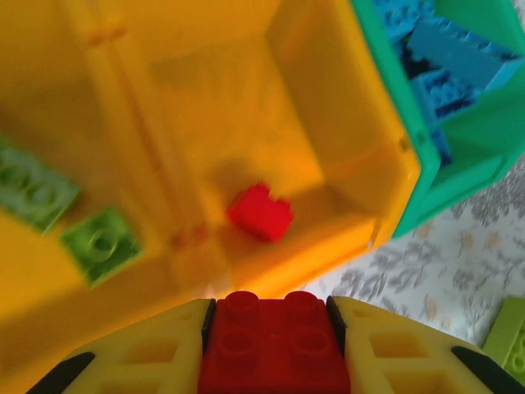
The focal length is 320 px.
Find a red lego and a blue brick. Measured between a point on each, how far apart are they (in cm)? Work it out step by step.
Red lego: pixel (271, 346), depth ≈ 6.6 cm
Blue brick: pixel (444, 96), depth ≈ 21.0 cm
Offset across the image ≈ 15.3 cm
Depth offset = 21.0 - 6.6 = 14.4 cm
Straight-line distance = √(offset across the image² + depth offset²) = √(15.3² + 14.4²) = 21.0 cm
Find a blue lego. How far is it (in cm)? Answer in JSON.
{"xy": [399, 16], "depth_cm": 21.2}
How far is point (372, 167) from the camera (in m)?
0.185
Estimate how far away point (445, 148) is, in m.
0.241
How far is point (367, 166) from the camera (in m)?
0.188
